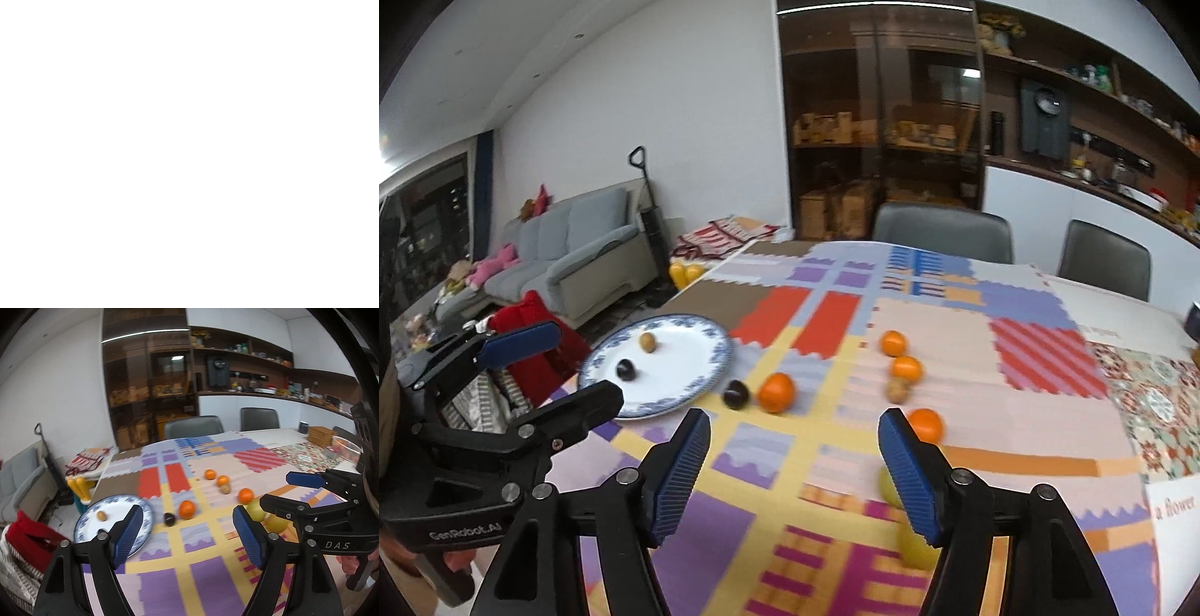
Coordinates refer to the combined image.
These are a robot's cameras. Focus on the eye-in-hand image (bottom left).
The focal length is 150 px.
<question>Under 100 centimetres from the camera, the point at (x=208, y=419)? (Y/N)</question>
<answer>Y</answer>
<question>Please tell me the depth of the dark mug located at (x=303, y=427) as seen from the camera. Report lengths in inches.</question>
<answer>I'd say 31.7 inches.</answer>
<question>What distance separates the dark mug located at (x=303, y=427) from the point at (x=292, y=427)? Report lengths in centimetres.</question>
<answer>~99.1 centimetres</answer>
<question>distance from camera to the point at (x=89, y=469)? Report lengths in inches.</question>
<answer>About 44.3 inches.</answer>
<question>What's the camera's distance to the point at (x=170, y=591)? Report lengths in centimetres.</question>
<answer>17.4 centimetres, roughly.</answer>
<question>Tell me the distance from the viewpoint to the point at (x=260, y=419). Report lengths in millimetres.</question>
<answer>I'd estimate 1004 millimetres.</answer>
